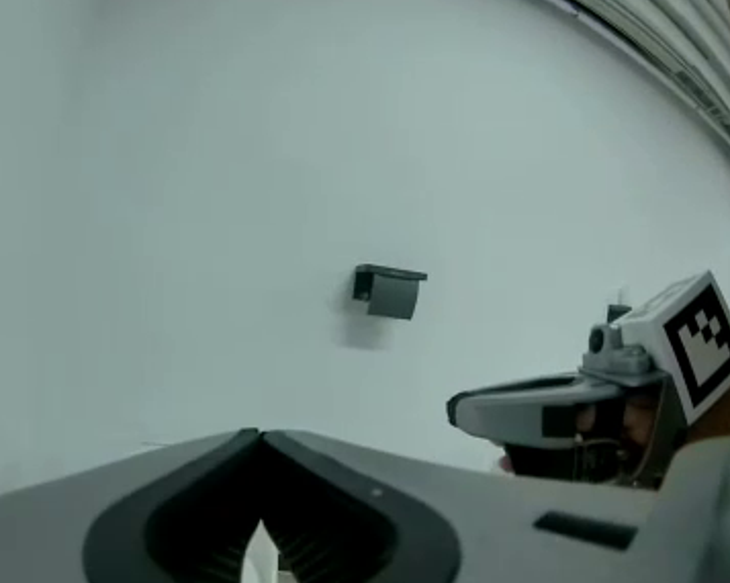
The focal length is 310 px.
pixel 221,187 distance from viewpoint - 823 millimeters
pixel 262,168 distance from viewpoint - 859 millimeters
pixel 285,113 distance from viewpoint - 877 millimeters
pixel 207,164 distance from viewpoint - 808 millimeters
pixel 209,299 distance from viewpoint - 818 millimeters
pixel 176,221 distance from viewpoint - 783 millimeters
